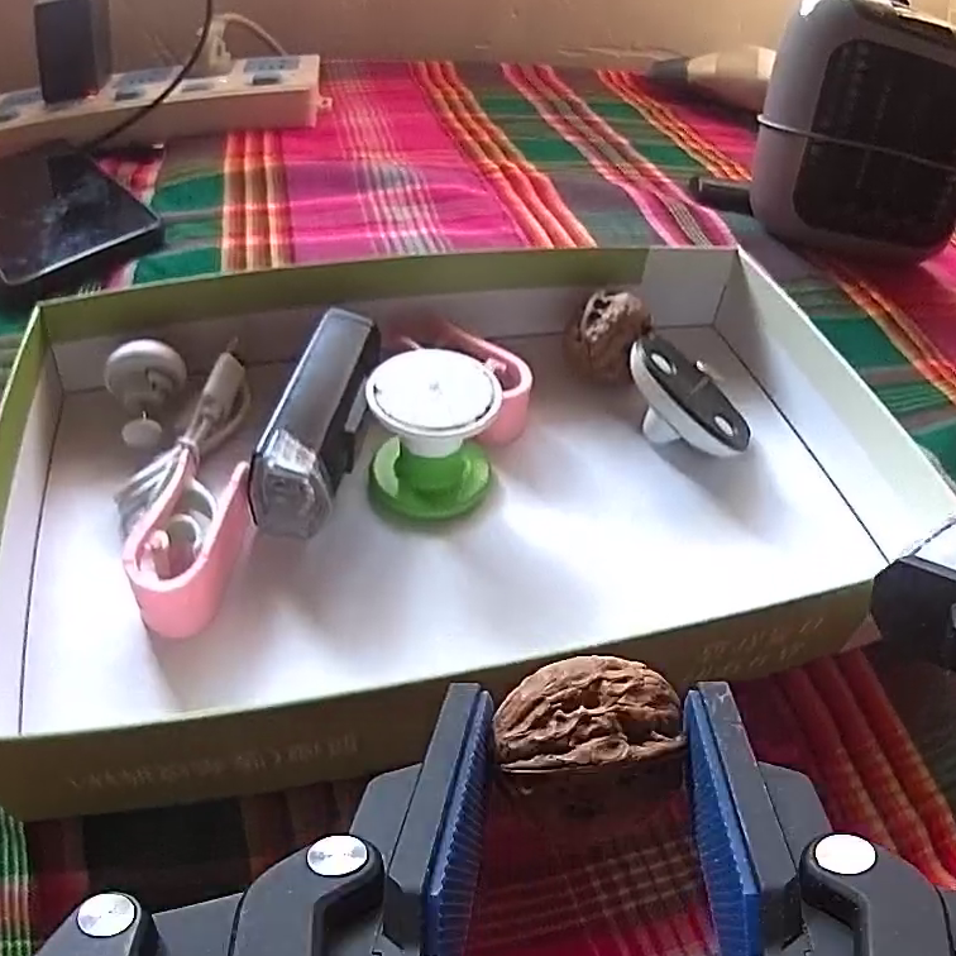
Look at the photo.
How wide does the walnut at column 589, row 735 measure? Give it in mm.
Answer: 28 mm
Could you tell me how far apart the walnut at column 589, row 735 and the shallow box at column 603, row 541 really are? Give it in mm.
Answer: 104 mm
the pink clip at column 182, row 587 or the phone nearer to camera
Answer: the pink clip
